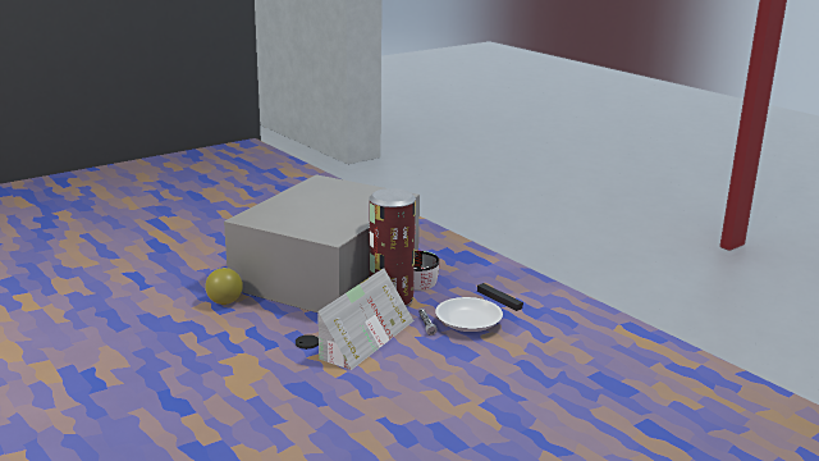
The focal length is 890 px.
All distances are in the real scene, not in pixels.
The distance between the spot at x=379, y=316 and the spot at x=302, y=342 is 8.8 centimeters.
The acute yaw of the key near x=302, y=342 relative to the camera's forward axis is 33°.
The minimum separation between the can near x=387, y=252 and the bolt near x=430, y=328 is 2.5 centimeters.
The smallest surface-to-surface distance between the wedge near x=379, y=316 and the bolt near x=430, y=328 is 0.9 centimeters.
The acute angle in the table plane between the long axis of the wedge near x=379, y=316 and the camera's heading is 30°.
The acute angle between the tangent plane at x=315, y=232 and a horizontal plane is 0°.
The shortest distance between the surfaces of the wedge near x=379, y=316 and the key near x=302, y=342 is 1.6 centimeters.
